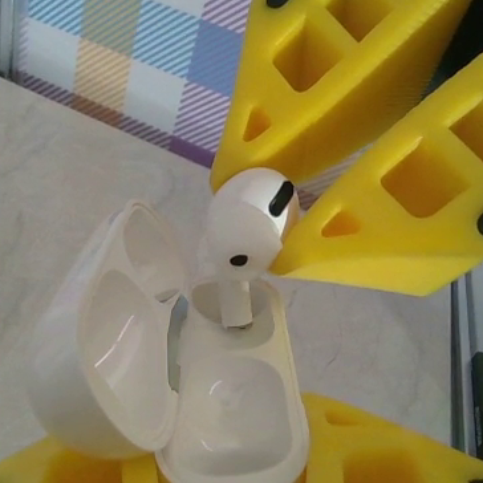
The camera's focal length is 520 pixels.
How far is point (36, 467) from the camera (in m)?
0.065
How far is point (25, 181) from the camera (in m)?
0.578
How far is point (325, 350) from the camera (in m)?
0.496
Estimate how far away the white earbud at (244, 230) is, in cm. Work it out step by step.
Physical span ≈ 2.3 cm
Edge pixels: (219, 288), (272, 170)
Span in the image = √((272 − 219)² + (288 − 170)²) = 129 px
Distance = focal length × physical span ÷ span in the image = 520 × 2.3 ÷ 129 = 9.3 cm
